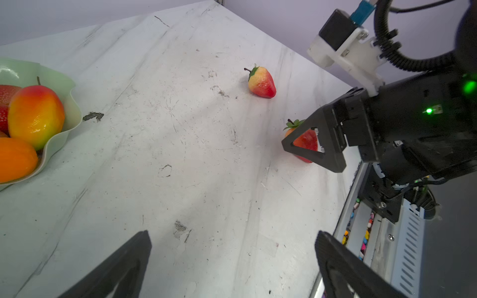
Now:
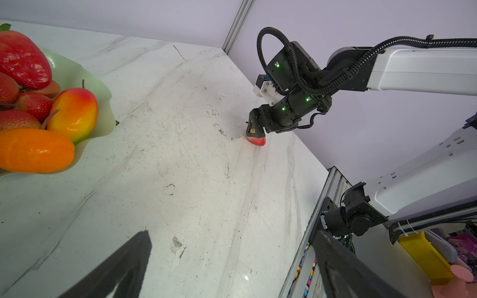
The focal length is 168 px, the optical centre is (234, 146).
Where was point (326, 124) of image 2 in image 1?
hidden
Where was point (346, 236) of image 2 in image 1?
[417, 181]
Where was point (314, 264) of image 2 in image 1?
[370, 225]
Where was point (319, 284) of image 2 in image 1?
[379, 249]
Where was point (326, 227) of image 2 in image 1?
[382, 175]
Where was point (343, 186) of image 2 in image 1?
hidden
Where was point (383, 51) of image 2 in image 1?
moved
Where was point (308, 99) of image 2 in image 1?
moved
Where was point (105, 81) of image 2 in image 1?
[85, 76]
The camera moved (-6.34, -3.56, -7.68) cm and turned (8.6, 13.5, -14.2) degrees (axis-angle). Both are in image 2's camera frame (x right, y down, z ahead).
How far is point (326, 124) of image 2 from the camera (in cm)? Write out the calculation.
In image 1: hidden, so can't triangulate
Depth by eye ≈ 69.7 cm
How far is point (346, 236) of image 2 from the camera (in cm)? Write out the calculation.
In image 1: (417, 181)
Lens distortion: small, but non-square pixels can throw off triangulation
Depth by eye ≈ 46.2 cm
